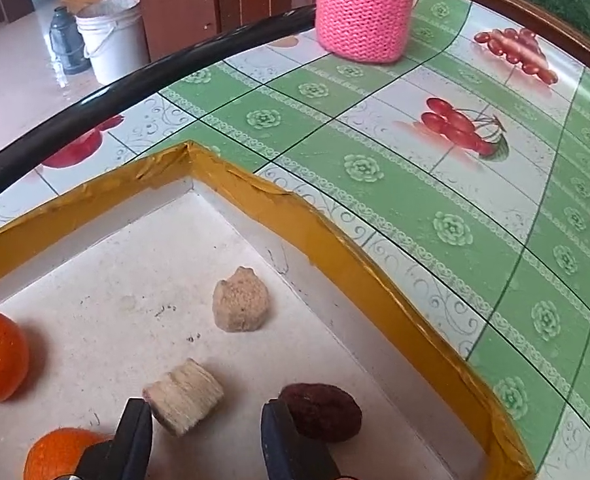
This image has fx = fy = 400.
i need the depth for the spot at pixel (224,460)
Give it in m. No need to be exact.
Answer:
I'd estimate 0.12 m.
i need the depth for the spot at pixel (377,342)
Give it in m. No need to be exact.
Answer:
I'd estimate 0.13 m.
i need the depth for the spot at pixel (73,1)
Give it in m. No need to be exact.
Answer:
I'd estimate 1.63 m.
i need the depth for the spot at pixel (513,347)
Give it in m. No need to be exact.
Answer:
I'd estimate 0.16 m.
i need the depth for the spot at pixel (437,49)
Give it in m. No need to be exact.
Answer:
I'd estimate 0.35 m.
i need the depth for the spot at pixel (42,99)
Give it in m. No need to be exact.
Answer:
I'd estimate 1.58 m.
